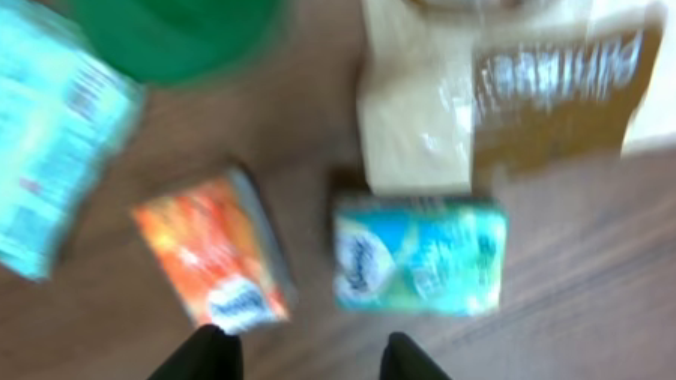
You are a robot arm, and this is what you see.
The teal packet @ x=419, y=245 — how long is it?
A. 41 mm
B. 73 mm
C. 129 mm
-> B.
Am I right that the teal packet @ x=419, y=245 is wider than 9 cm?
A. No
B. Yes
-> A.
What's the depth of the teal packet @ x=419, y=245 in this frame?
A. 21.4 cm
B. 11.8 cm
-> A.
